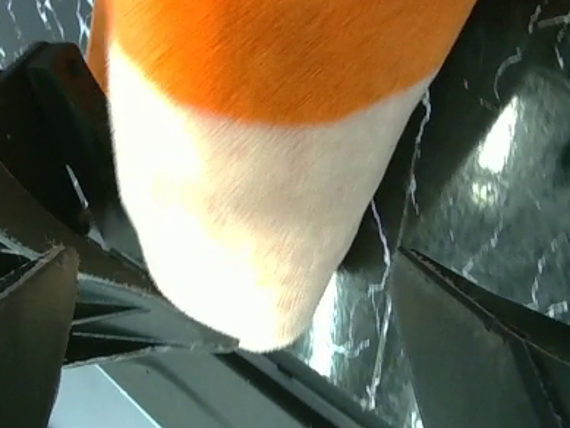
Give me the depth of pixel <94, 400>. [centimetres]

54.5 centimetres

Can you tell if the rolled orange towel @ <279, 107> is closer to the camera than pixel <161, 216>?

yes

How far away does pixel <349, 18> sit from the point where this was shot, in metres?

0.120 metres

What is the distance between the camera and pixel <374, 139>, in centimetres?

15.1 centimetres

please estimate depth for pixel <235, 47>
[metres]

0.122 metres

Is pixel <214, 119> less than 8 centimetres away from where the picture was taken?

no

